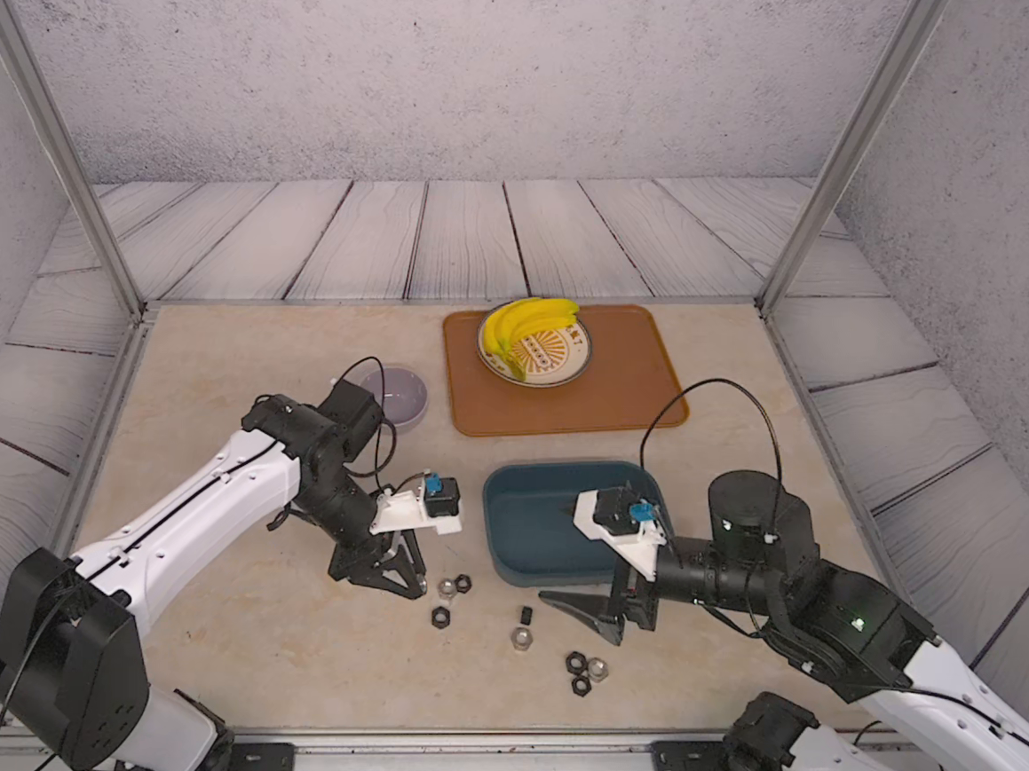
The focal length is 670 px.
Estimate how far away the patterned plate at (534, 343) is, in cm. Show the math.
Edge pixels: (475, 343), (594, 343)
Physical size ≈ 20.5 cm
Apparent size = 594 - 475 = 119 px
Distance = focal length × physical size / apparent size = 670 × 20.5 / 119 = 115.4 cm
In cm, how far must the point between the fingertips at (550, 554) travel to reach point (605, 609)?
9.8
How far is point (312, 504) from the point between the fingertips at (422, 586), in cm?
16.5
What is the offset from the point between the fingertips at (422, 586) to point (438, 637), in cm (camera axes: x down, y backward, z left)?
11.1, -13.1, -2.2
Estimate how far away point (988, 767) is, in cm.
44.1
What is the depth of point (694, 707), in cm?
80.0
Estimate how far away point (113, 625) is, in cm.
41.5
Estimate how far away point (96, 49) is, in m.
0.92
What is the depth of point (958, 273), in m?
0.83
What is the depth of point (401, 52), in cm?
92.5
